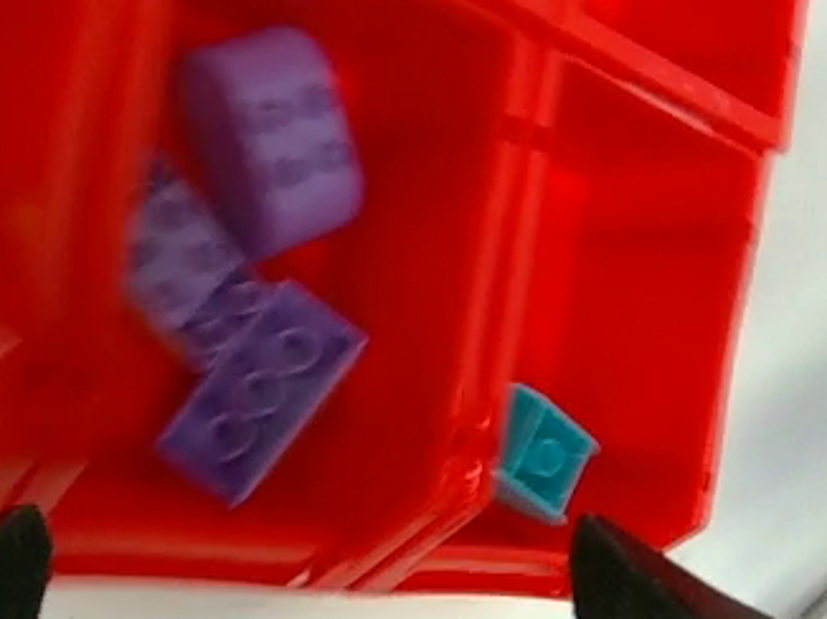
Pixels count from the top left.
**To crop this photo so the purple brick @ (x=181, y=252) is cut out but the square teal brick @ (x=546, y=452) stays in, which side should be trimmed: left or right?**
Left.

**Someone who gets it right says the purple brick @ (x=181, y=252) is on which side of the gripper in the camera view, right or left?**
Left.

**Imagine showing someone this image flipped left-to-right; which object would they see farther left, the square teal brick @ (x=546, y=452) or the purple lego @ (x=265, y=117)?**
The square teal brick.

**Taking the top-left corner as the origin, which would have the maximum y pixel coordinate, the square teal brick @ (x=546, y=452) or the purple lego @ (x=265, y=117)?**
The square teal brick.

